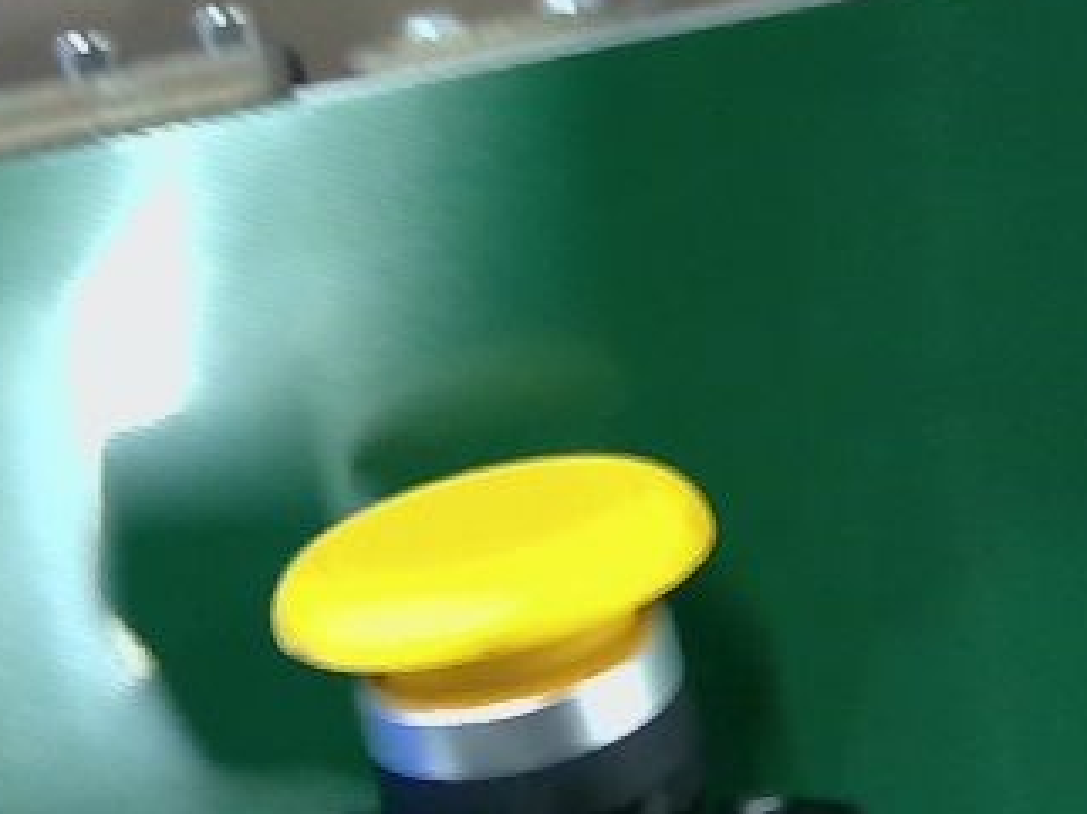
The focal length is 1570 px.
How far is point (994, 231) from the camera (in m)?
0.163
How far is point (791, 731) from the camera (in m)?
0.170
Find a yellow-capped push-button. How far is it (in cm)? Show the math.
Pixel: (501, 582)
Endpoints: (274, 628), (711, 541)
Size in the image = √((711 − 274)² + (628 − 541)²) = 446 px
Actual size ≈ 4.1 cm
Depth = focal length × actual size ÷ size in the image = 1570 × 4.1 ÷ 446 = 14.4 cm
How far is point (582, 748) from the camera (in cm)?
13.6
